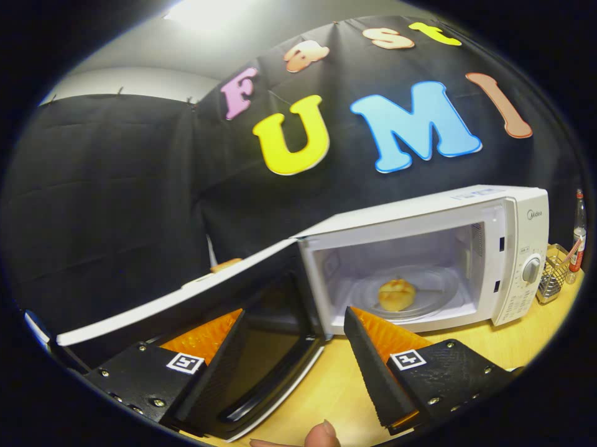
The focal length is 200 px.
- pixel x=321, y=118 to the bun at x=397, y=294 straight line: 637 mm.
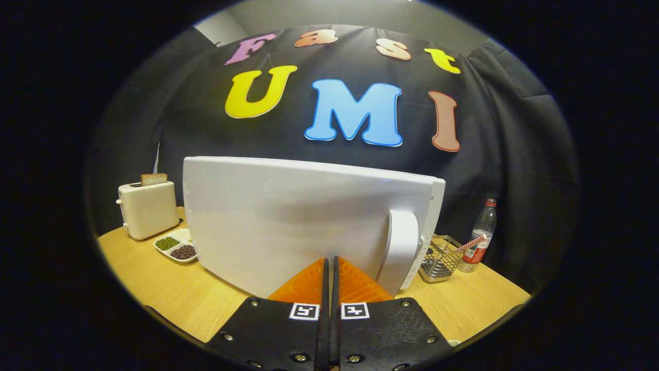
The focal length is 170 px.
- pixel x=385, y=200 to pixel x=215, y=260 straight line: 250 mm.
